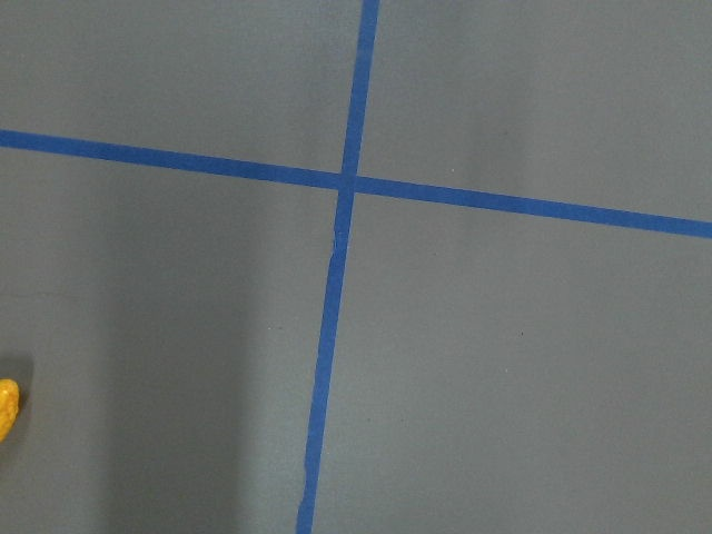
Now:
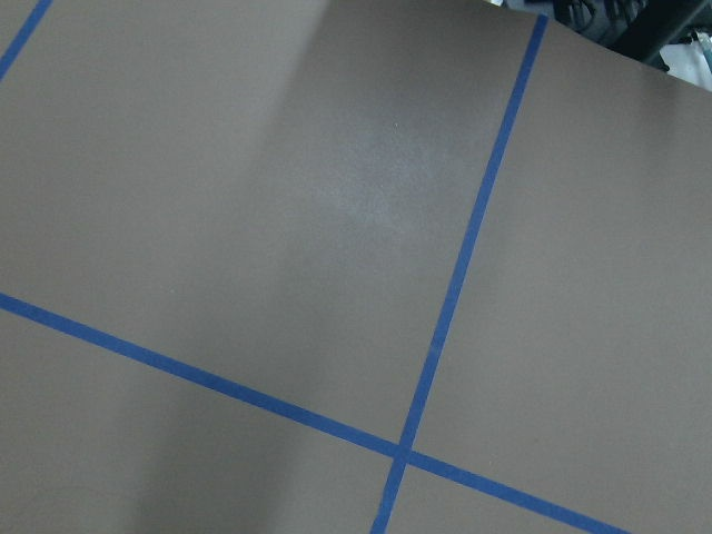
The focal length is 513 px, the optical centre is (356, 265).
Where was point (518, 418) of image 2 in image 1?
[478, 112]
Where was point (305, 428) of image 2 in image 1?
[230, 179]
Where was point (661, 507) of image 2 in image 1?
[660, 177]
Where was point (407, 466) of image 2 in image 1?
[356, 195]
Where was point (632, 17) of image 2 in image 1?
out of view
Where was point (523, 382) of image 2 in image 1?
[478, 67]
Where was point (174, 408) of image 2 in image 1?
[76, 190]
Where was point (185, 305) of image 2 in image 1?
[47, 69]
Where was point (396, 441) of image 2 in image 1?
[338, 170]
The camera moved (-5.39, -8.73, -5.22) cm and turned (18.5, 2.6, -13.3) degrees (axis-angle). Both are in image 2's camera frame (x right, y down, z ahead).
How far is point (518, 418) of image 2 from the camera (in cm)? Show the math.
In image 1: (478, 112)
Lens distortion: small
Without the rotation = (478, 112) rotated by (-18.5, -2.6, 13.3) degrees = (462, 309)
Parallax in y = 309 - 418 = -109 px
Pixels from centre = 309 - 265 = 44 px
Depth = (focal length * move down - pixels from centre * move ahead) / parallax = (513 * (-8.73) - 44 * (-5.22)) / (-109) = (-4478.49 - (-229.68)) / (-109) = -4248.81 / (-109) = 39.0 cm
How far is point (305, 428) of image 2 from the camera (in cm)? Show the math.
In image 1: (230, 179)
Lens distortion: small
Without the rotation = (230, 179) rotated by (-18.5, -2.6, 13.3) degrees = (211, 315)
Parallax in y = 315 - 428 = -113 px
Pixels from centre = 315 - 265 = 50 px
Depth = (focal length * move down - pixels from centre * move ahead) / parallax = (513 * (-8.73) - 50 * (-5.22)) / (-113) = (-4478.49 - (-261)) / (-113) = -4217.49 / (-113) = 37.3 cm
